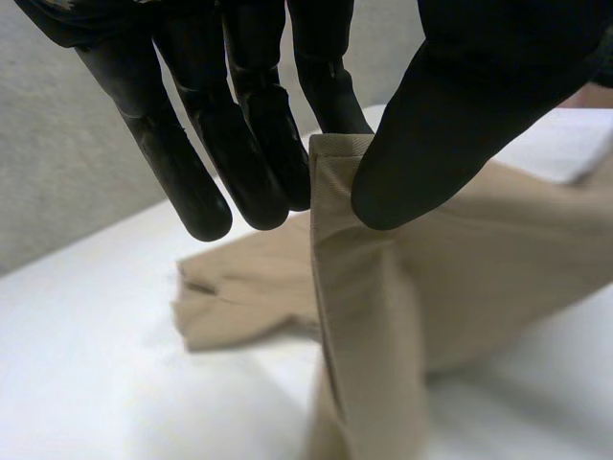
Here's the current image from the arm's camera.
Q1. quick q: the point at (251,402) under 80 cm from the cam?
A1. yes

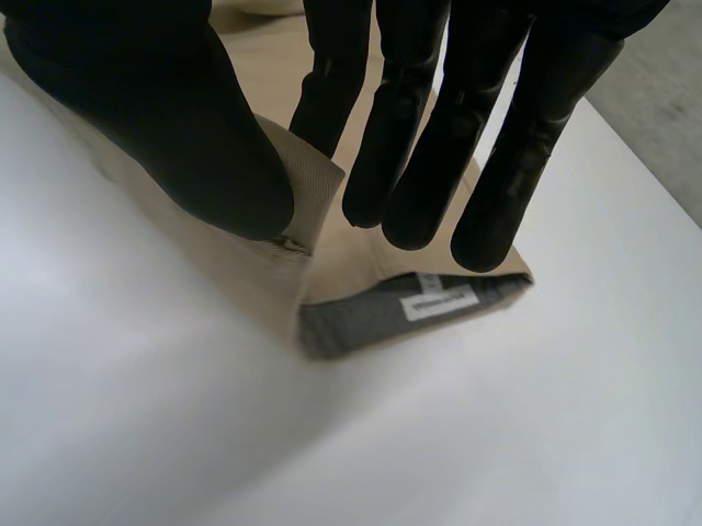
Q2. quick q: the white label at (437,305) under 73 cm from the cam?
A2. yes

